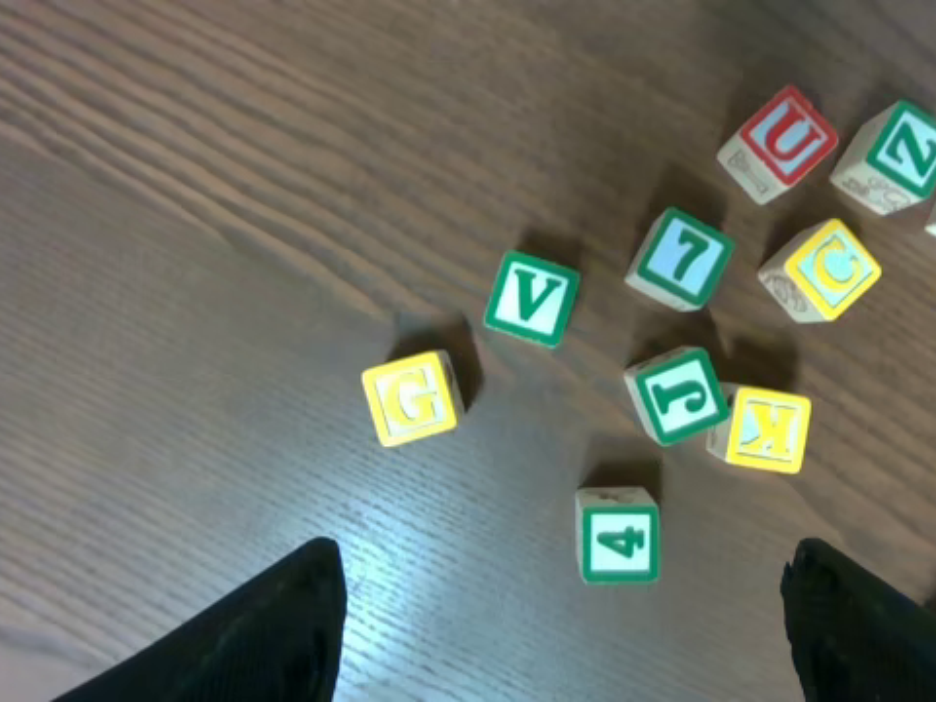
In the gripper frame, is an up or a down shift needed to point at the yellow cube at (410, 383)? down
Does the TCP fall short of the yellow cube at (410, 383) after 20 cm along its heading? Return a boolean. false
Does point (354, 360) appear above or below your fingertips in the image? above
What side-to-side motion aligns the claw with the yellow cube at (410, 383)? left: 5.6 cm
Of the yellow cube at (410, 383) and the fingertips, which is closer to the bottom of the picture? the fingertips
